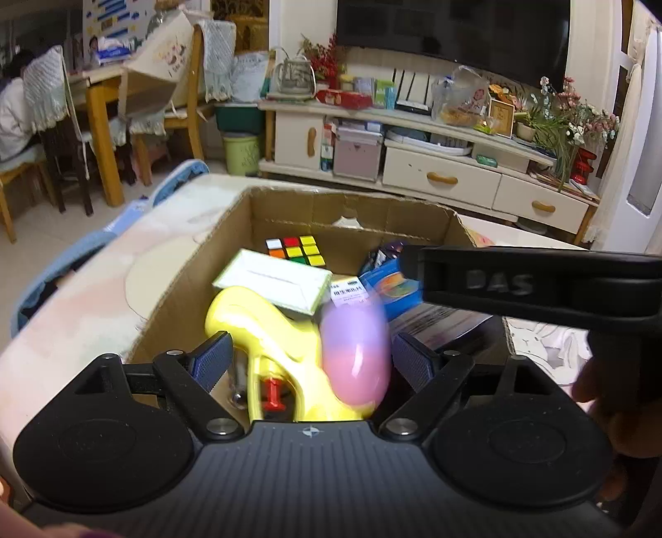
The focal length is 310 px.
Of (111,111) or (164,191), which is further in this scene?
(111,111)

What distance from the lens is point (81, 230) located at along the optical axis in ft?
3.705

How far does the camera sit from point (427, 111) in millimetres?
1276

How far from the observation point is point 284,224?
300 millimetres

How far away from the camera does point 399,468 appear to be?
4.8 cm

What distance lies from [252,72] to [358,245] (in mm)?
1458

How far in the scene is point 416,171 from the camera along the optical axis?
1.236 meters

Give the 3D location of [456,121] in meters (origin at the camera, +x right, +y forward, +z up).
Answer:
(0.623, 1.160, 0.634)

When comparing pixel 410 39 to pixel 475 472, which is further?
pixel 410 39

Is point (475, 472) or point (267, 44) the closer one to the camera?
point (475, 472)

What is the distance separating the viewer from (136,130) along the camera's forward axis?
1.173m

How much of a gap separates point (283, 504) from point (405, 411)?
37mm

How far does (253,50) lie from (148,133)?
0.707 meters

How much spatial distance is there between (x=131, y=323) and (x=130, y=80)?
3.956ft

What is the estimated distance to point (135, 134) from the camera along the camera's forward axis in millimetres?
1231

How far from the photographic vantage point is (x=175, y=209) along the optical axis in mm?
453

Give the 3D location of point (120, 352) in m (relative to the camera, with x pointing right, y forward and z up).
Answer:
(-0.178, 0.232, -0.081)
